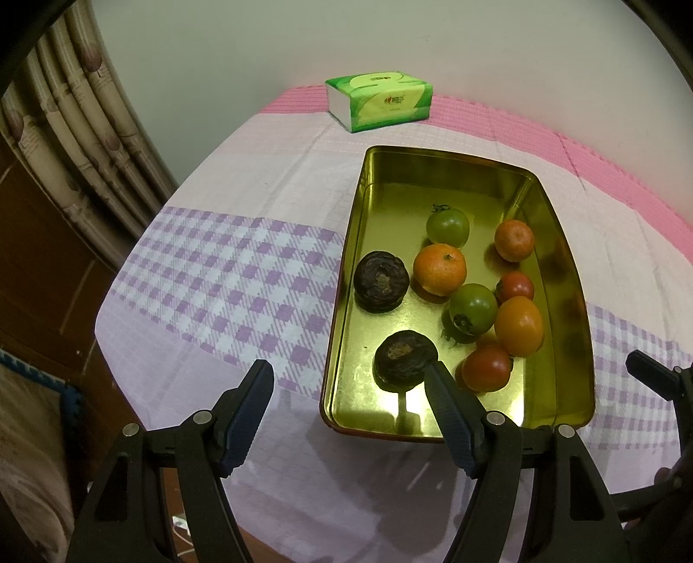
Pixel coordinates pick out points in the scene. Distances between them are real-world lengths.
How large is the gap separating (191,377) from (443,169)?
29.6 cm

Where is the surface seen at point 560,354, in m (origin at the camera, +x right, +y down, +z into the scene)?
(0.166, 0.048, 0.155)

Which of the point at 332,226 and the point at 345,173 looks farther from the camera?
the point at 345,173

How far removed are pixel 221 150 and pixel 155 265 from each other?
212 mm

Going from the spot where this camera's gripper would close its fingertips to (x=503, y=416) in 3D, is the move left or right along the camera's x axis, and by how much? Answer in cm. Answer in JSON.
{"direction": "right", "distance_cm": 5.3}

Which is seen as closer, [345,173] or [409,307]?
[409,307]

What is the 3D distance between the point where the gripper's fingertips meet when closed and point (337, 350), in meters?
0.04

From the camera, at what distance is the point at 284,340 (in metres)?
0.19

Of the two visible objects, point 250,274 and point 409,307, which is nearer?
point 409,307

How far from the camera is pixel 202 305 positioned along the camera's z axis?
0.21 metres

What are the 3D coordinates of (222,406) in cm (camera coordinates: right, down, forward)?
(-4.3, 3.9, 7.8)

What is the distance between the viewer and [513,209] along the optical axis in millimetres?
236

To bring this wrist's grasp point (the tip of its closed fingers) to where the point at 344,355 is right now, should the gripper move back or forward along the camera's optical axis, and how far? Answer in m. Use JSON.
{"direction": "forward", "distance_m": 0.053}

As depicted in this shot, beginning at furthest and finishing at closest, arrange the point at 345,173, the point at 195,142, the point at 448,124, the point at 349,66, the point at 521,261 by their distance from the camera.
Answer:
the point at 195,142, the point at 349,66, the point at 448,124, the point at 345,173, the point at 521,261

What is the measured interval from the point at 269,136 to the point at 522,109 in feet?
1.51

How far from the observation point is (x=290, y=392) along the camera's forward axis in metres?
0.17

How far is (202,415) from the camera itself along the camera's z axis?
0.237 ft

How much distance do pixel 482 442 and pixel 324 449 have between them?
119 mm

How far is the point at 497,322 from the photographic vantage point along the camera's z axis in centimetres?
15.1

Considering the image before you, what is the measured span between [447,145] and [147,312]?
40.9 centimetres

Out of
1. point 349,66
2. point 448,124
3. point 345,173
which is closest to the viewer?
point 345,173

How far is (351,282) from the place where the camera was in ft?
0.67

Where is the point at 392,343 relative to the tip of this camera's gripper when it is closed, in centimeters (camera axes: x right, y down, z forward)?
(2.8, -0.3, 3.4)

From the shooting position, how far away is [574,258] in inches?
8.12

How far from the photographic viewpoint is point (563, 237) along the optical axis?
16.2cm

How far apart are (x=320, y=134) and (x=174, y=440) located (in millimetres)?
375

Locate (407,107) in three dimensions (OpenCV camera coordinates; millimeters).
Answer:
(85, -266, 306)
